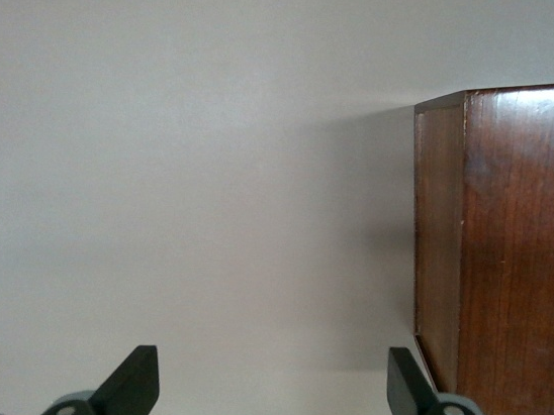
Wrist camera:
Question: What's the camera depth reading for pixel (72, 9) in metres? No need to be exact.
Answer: 0.56 m.

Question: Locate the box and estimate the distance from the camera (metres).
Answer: (527, 246), 0.33 m

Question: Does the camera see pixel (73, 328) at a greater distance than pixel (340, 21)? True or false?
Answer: True.

